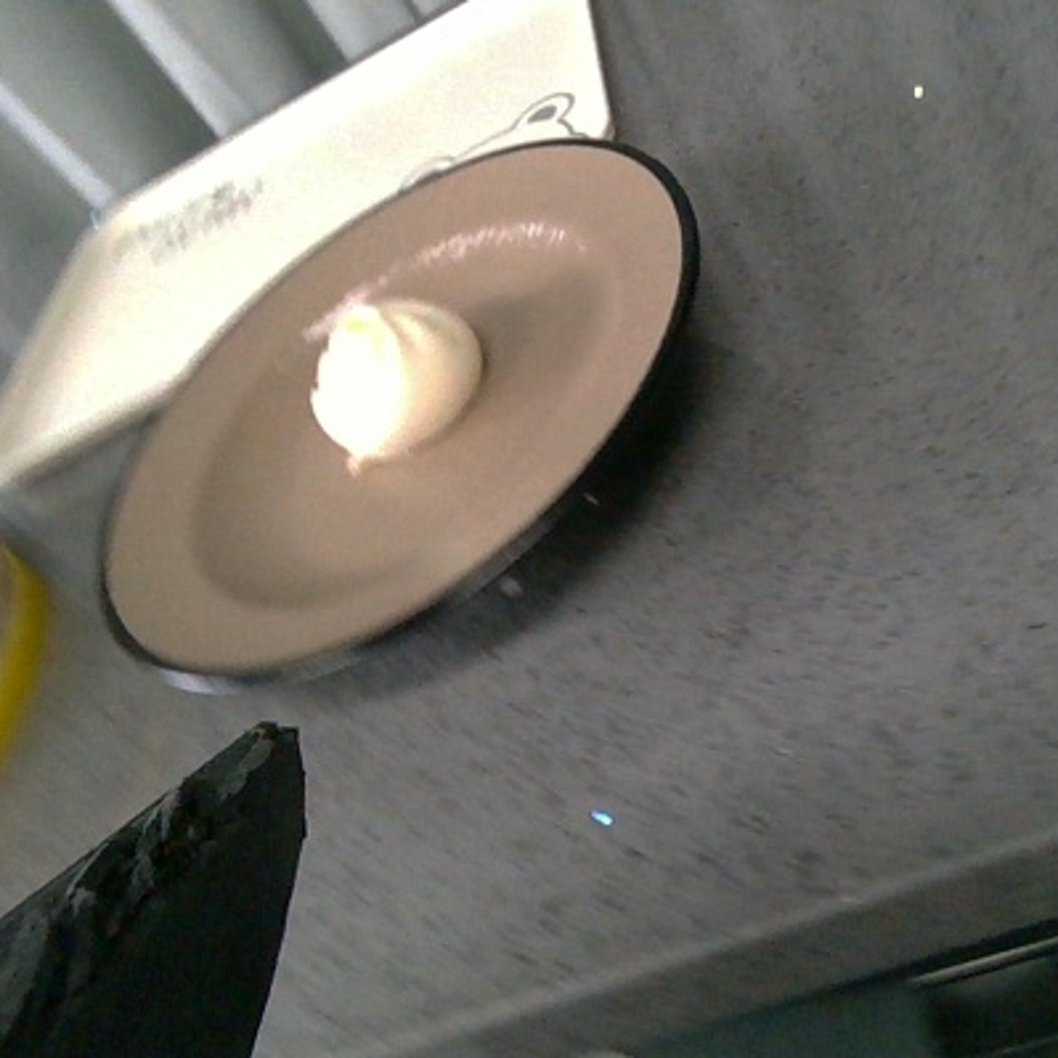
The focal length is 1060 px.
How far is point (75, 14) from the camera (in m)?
0.72
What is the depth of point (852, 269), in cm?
33.8
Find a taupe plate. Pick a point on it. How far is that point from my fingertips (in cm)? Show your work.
Where the fingertips would meet: at (702, 756), depth: about 10.0 cm
Taupe plate: at (261, 560), depth: about 34.0 cm
Ahead = object depth - fingertip depth = 34.0 - 10.0 = 24.0 cm
Right of the fingertips: about -12.3 cm
Down from the fingertips: about -0.9 cm
Total distance = sqrt(ahead^2 + right^2 + down^2) = sqrt(24.0^2 + (-12.3)^2 + (-0.9)^2) = 27.0 cm
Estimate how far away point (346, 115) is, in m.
0.65
